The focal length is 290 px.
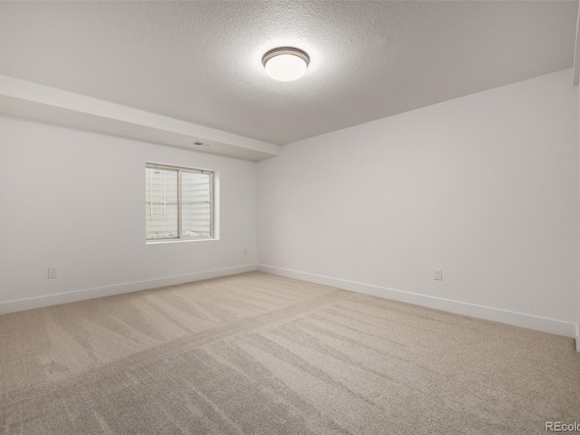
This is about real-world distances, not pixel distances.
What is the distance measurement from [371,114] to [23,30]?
347 cm

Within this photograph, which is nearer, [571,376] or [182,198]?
[571,376]

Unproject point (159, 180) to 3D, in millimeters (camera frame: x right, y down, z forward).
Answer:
(-2153, -616, 4782)

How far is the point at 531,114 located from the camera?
113 inches

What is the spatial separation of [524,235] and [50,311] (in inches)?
202

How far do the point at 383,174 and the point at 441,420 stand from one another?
9.73 ft

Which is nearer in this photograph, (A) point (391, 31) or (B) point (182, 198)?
(A) point (391, 31)

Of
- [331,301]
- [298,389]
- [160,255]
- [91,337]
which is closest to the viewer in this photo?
[298,389]

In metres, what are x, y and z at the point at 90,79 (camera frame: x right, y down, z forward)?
(-1.92, -1.33, 2.76)

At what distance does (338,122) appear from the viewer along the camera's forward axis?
412cm

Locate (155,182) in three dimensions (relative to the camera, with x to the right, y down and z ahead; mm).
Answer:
(-2197, -577, 4731)

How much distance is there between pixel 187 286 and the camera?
14.8ft

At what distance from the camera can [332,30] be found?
2.10 meters

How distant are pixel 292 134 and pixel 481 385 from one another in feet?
12.7

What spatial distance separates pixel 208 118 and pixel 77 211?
6.84 feet

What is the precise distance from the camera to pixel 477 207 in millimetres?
3203

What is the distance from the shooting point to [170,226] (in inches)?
193

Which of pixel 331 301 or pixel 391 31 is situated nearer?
pixel 391 31

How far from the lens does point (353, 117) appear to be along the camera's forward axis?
13.0ft

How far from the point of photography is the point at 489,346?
2.47 meters

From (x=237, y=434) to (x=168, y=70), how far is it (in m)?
2.83

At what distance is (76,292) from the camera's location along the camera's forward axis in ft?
12.1

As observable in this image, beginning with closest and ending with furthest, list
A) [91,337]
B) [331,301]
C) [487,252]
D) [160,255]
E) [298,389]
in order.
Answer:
[298,389] → [91,337] → [487,252] → [331,301] → [160,255]
